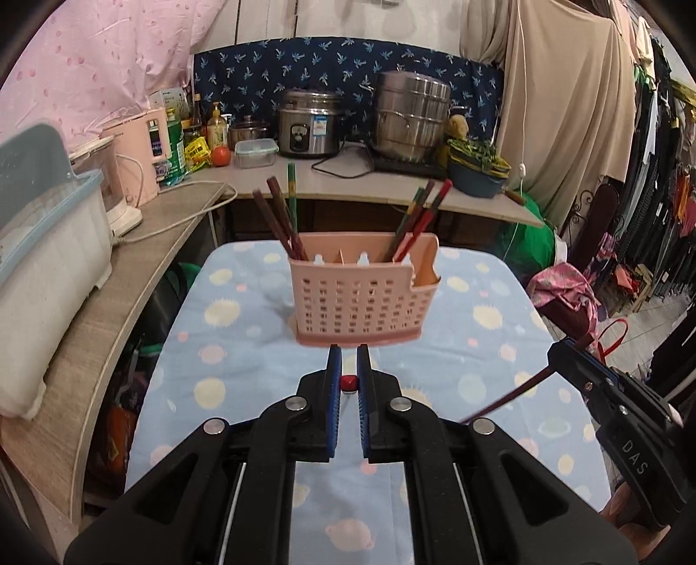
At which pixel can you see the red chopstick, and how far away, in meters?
[348,383], 0.117 meters

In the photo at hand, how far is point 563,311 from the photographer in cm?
87.9

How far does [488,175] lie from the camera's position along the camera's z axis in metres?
0.74

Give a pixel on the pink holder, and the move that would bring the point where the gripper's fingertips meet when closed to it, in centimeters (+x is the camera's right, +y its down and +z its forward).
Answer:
[361,291], offset (1.5, -2.3, 17.9)

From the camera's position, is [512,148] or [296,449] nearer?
[296,449]

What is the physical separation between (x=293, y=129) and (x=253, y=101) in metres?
0.41

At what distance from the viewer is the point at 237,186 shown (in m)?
0.69

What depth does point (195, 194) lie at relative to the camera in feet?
1.92

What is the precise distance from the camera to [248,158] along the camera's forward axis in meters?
0.78

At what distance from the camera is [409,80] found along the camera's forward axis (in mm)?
662

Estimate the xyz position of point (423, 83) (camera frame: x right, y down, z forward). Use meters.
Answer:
(0.236, -0.635, 0.658)

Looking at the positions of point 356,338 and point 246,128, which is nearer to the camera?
point 356,338

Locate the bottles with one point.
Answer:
(174, 148)

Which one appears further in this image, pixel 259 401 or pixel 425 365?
pixel 425 365

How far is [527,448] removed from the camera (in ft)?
0.82

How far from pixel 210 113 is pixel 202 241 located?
672 millimetres

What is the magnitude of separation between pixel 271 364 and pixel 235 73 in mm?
1232

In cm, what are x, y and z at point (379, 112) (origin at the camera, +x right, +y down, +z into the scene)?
(10.6, -58.0, 78.0)

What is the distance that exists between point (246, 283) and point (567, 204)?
1.52 metres

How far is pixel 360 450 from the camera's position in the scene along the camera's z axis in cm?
26.4
